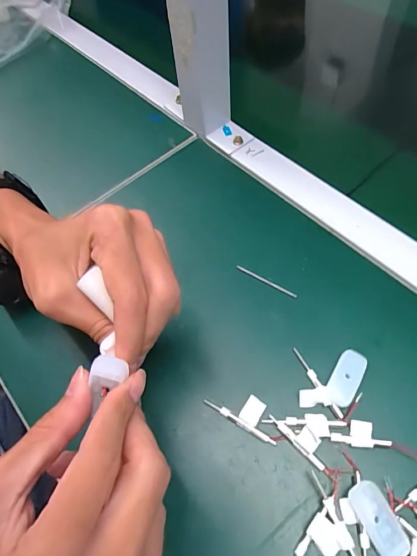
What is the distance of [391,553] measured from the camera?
0.737ft

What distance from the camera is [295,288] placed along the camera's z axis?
0.321m

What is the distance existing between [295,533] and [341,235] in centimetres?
23.6

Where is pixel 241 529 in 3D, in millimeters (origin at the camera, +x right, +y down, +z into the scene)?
(21, 163, 245)

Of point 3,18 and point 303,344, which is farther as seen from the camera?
point 3,18

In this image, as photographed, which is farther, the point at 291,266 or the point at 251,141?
the point at 251,141

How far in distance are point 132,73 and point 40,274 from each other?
16.96 inches

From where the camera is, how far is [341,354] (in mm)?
283

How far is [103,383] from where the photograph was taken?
19.6 centimetres

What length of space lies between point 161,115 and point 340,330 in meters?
0.351

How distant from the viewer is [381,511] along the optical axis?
9.15 inches

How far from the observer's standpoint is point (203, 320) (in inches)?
12.62

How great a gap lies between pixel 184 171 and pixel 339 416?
0.955ft

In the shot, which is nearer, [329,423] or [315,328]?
[329,423]

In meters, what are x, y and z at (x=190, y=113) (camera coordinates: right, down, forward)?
(-0.021, -0.189, 0.435)

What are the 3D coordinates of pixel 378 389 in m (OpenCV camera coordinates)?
(0.123, 0.081, 0.274)

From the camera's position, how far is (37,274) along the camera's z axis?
21.7cm

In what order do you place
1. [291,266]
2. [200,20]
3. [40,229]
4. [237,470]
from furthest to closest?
1. [200,20]
2. [291,266]
3. [237,470]
4. [40,229]

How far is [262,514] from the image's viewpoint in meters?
0.247

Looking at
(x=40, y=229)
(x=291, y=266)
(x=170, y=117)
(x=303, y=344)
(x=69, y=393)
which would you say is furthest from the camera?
(x=170, y=117)

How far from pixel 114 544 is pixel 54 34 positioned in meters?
0.697

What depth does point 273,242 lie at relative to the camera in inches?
13.76

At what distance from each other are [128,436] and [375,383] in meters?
0.189
